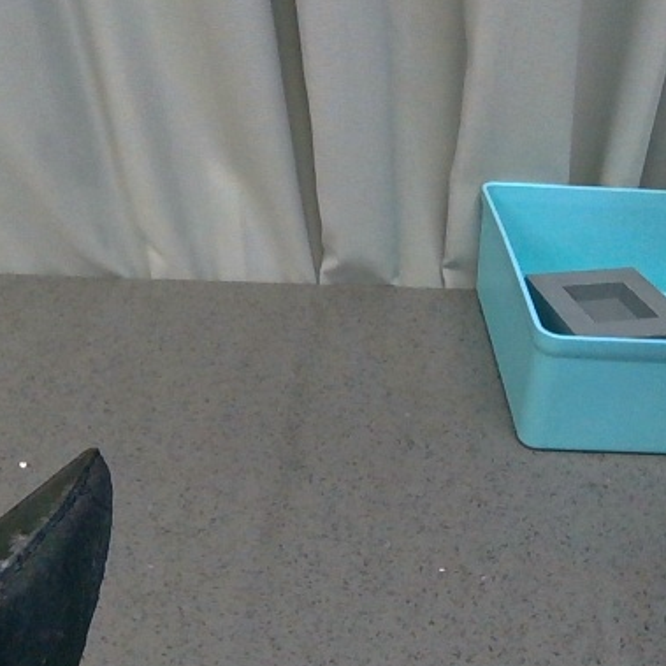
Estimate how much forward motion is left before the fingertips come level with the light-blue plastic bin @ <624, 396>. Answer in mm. 293 millimeters
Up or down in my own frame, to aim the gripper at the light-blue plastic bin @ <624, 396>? down
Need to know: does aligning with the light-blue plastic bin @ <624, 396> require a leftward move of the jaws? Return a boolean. false
